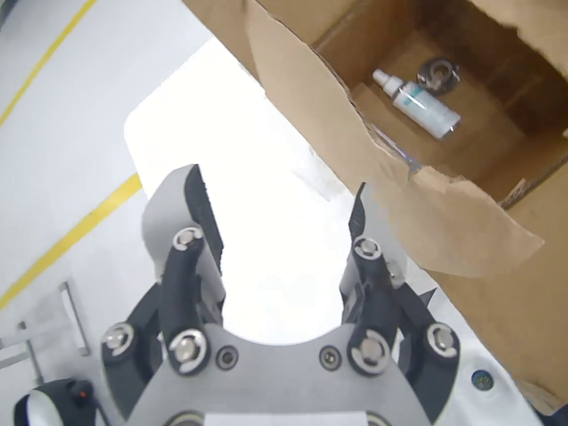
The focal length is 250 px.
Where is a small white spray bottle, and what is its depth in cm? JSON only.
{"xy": [409, 97], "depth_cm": 33.3}
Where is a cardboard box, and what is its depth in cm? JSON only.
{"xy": [337, 7], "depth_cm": 24.1}
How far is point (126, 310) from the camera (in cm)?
130.0
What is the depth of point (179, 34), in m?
1.297
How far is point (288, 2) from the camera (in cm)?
23.0
